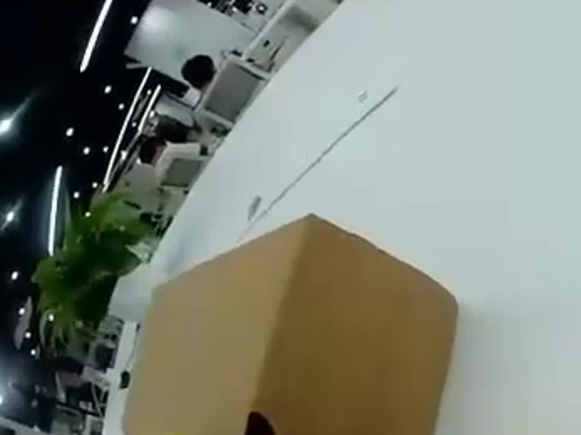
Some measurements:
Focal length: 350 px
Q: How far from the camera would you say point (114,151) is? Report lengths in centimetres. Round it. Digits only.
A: 567
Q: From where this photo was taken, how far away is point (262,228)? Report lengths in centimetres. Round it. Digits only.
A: 43
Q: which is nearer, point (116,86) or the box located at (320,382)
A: box located at (320,382)
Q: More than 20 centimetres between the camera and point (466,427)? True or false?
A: False
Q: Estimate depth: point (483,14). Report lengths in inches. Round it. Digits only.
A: 10
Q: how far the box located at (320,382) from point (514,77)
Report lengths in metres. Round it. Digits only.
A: 0.22
